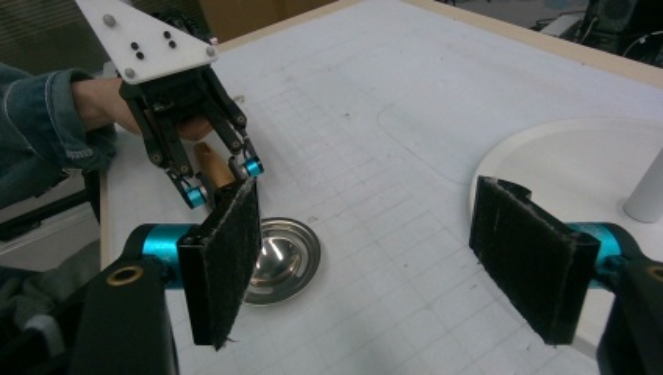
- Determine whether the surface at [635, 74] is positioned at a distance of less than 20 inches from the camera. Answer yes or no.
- Yes
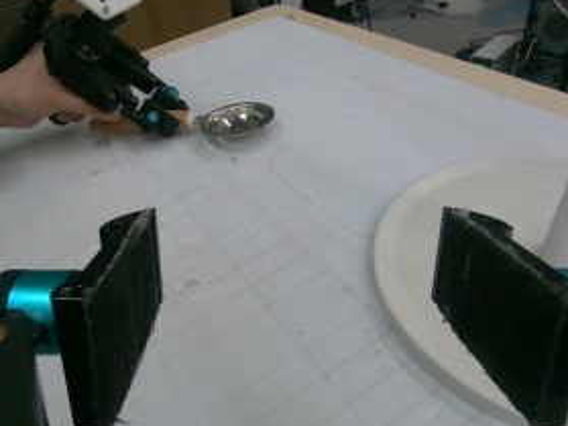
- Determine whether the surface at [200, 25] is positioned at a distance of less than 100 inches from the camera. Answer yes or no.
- Yes
